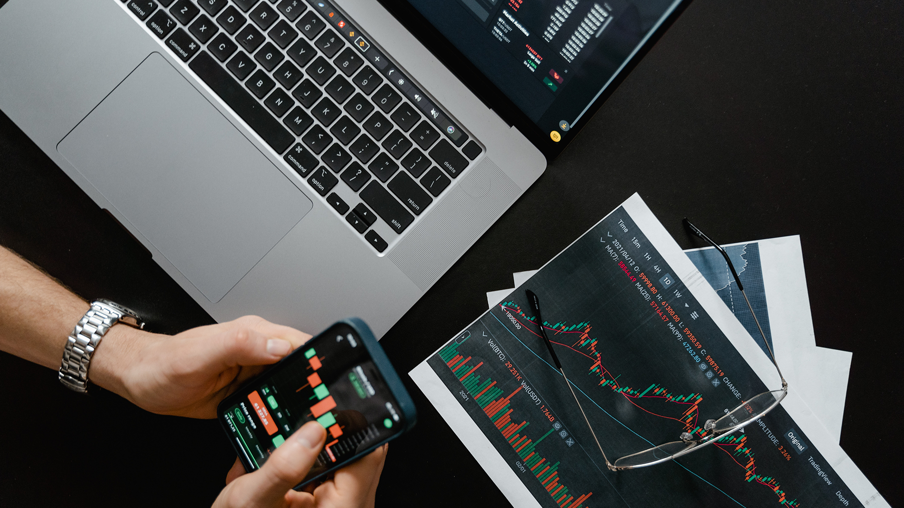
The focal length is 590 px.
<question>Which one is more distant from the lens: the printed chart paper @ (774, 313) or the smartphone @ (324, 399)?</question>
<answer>printed chart paper</answer>
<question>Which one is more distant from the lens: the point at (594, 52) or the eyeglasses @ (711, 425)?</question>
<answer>eyeglasses @ (711, 425)</answer>
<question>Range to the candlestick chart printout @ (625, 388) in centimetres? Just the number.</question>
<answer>44.8</answer>
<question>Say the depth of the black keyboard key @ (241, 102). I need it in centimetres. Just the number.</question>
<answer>42.6</answer>
